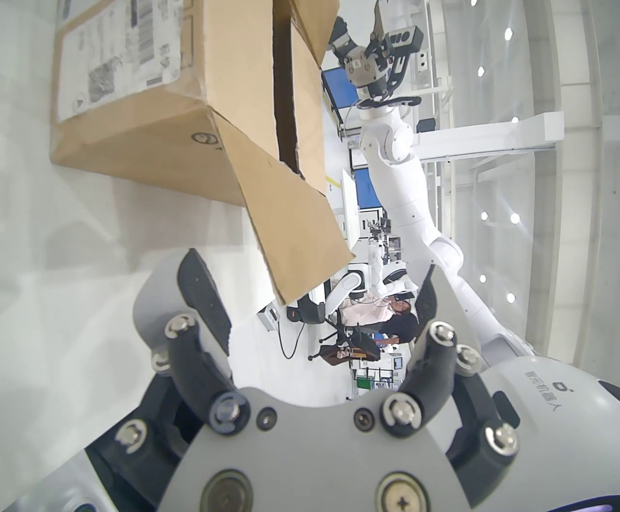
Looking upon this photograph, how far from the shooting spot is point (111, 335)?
215 millimetres

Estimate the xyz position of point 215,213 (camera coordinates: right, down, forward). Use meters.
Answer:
(-0.161, -0.068, 0.365)

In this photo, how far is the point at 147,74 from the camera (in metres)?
0.13

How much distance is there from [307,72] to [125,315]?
15.94 inches

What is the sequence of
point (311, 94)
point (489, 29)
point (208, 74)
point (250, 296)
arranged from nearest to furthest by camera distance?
point (208, 74) < point (311, 94) < point (250, 296) < point (489, 29)

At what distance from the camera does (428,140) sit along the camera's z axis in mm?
6304

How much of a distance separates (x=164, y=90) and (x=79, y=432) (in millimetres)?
278

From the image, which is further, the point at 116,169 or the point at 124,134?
the point at 116,169

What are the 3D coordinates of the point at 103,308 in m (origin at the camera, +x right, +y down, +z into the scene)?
(-0.202, 0.050, 0.209)

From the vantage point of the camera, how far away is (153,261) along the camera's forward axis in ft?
0.85

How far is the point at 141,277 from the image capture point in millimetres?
245

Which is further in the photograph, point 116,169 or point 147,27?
point 116,169

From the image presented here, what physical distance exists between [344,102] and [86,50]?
18.129 ft

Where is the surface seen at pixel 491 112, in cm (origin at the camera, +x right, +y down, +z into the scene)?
(497.6, -407.7, 622.3)

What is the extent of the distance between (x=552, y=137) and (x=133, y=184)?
806.2cm

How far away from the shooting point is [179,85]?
0.13 meters

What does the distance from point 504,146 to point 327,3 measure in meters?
7.80

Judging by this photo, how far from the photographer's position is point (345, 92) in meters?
4.31

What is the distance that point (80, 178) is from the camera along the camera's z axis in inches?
7.65

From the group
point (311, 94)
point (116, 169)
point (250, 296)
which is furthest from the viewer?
point (250, 296)

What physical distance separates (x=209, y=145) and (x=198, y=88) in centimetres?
4.7

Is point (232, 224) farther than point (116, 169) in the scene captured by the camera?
Yes

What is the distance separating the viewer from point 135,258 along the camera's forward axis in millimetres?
241
